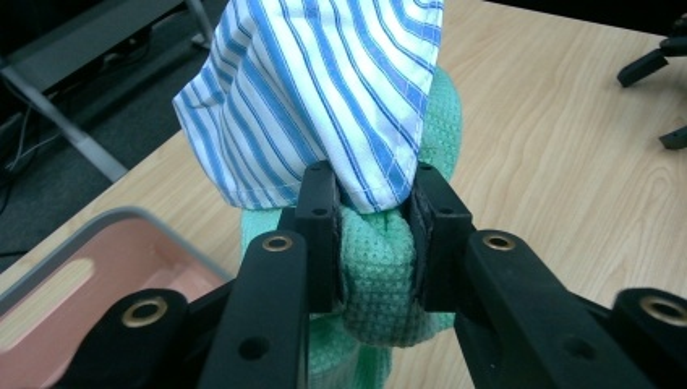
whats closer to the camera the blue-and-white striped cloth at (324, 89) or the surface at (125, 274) the blue-and-white striped cloth at (324, 89)
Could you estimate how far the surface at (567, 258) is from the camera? 288 millimetres
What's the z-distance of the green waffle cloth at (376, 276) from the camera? 87 millimetres
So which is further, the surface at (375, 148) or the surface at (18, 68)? the surface at (18, 68)
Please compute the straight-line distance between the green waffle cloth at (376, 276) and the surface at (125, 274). 301 millimetres
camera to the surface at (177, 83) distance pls 1656 millimetres
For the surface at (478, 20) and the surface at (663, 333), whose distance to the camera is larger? the surface at (478, 20)
